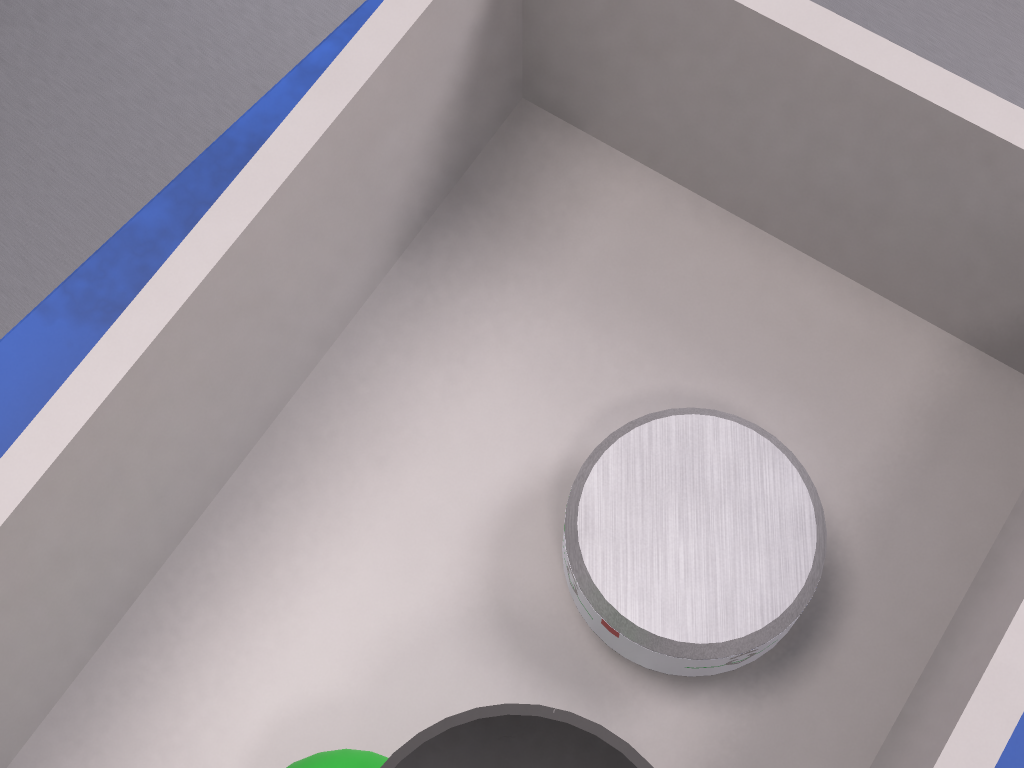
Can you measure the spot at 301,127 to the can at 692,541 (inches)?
7.0 inches
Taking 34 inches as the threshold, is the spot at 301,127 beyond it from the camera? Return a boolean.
false
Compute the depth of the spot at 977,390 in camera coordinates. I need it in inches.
20.9 inches
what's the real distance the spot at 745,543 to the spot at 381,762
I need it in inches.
5.3 inches
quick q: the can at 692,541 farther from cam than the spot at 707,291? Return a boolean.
false
